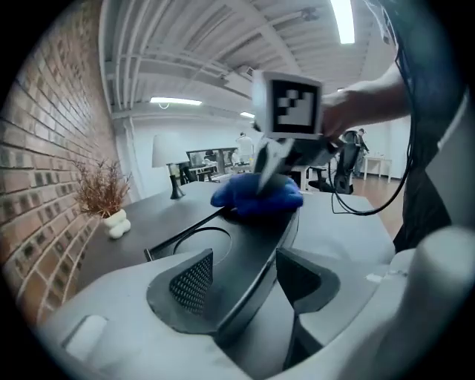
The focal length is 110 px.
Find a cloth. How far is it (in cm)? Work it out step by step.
Position in the image: (236, 194)
Endpoints: (254, 174), (258, 214)
Apparent size = sqrt((258 - 254)^2 + (214 - 174)^2) = 40 px
Actual size ≈ 7.2 cm
Depth = focal length * actual size / apparent size = 110 * 7.2 / 40 = 19.8 cm
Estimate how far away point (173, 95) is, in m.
2.062
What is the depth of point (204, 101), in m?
2.737
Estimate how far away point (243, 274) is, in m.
0.093
